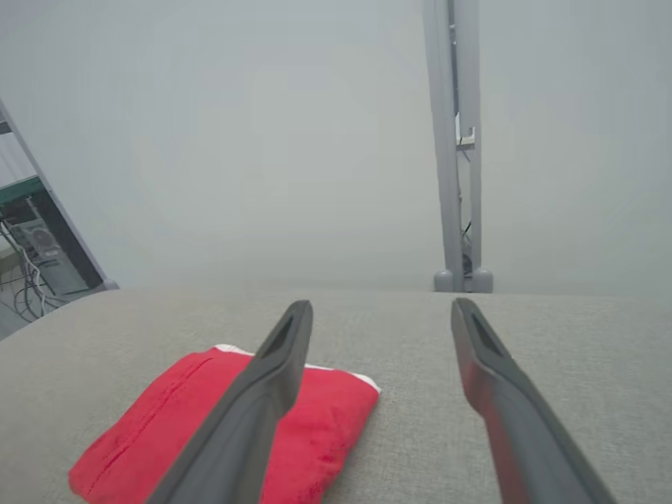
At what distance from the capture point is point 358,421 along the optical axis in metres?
0.231

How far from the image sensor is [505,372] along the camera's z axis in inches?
2.83

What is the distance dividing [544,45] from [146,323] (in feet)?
2.142

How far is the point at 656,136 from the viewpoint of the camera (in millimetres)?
420

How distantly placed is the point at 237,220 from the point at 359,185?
11.54 inches

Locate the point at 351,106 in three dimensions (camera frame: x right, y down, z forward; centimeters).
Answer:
(2.6, -24.2, 57.4)

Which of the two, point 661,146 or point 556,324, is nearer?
point 556,324

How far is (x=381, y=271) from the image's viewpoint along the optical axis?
71.7cm

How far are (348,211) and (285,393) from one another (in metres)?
0.601

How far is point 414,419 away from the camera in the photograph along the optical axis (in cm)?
24.4

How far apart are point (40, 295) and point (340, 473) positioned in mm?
1510

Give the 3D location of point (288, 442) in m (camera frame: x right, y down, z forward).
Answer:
(-0.028, 0.112, 0.207)

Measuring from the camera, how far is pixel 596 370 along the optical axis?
0.794 ft

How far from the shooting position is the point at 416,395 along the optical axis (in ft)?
0.859

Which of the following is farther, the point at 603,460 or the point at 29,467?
the point at 29,467

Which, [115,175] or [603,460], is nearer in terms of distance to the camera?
[603,460]

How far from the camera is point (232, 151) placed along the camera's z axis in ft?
2.266

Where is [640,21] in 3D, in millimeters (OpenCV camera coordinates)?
(378, -289, 372)

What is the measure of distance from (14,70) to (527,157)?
3.314 feet

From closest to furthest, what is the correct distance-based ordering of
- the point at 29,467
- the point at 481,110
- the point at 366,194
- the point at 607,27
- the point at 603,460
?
the point at 603,460 < the point at 29,467 < the point at 607,27 < the point at 481,110 < the point at 366,194

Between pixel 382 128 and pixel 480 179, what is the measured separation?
0.186 meters

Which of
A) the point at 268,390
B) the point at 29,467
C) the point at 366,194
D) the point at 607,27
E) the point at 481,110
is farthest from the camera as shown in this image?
the point at 366,194

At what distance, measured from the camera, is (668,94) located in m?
0.392
